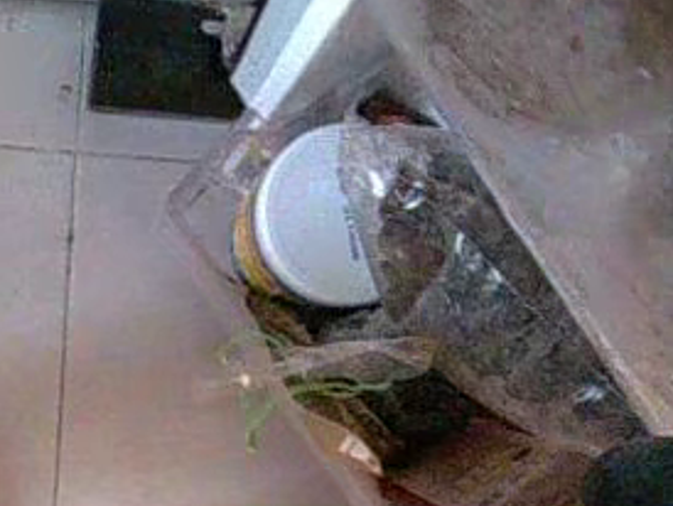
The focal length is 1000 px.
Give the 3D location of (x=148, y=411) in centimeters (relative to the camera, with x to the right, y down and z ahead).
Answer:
(-11.9, 10.0, 62.0)

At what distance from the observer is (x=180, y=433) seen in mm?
623

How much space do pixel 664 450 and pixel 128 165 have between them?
556 millimetres

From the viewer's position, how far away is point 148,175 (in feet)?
2.059

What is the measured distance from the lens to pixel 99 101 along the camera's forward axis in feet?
2.024

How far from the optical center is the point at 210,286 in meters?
0.624

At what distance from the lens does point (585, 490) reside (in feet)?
0.350

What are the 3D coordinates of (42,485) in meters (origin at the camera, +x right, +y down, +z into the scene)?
(-0.185, 0.146, 0.601)

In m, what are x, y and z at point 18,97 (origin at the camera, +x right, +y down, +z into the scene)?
(-0.197, -0.097, 0.610)

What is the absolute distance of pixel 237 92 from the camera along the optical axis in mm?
632

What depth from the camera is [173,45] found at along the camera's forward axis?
0.621 meters

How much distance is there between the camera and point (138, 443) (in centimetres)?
61.7

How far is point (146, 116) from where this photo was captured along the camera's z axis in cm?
62.8
